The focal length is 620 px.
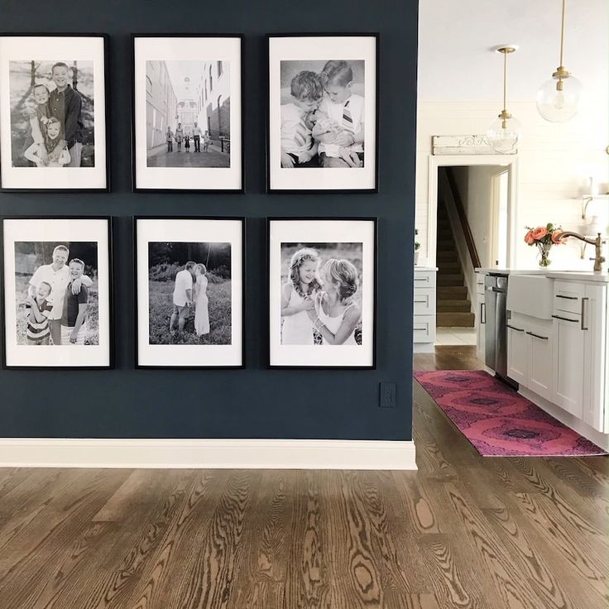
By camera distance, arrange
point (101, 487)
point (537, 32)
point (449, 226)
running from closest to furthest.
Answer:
point (101, 487) → point (537, 32) → point (449, 226)

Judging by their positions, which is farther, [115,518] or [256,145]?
[256,145]

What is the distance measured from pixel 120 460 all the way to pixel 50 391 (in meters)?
0.49

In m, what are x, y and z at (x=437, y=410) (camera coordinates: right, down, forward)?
(0.91, 0.73, 4.27)

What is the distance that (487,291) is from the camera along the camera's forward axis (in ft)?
17.7

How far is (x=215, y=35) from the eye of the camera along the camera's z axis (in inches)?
117

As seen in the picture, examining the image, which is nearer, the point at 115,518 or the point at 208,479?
the point at 115,518

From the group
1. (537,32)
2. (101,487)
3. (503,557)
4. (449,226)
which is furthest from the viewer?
(449,226)

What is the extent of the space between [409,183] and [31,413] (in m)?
2.20

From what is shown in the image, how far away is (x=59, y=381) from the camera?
10.2 feet

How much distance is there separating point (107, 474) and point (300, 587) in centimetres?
141

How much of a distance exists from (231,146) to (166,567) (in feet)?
6.21

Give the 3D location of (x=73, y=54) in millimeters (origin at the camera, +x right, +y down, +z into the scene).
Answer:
(-1109, -1200, 2979)

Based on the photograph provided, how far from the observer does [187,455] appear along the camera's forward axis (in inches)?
122

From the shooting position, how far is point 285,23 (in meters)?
2.98

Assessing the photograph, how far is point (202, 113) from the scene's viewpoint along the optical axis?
9.83 ft

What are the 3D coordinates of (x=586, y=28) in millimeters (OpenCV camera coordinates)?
(2305, -2258, 5082)

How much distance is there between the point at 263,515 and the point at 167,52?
2.17 meters

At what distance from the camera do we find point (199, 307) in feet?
10.0

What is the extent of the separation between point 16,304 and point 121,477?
1.00 meters

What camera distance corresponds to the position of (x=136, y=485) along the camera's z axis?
9.37ft

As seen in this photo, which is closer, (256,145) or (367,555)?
(367,555)

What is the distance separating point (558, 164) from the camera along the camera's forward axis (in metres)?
7.45
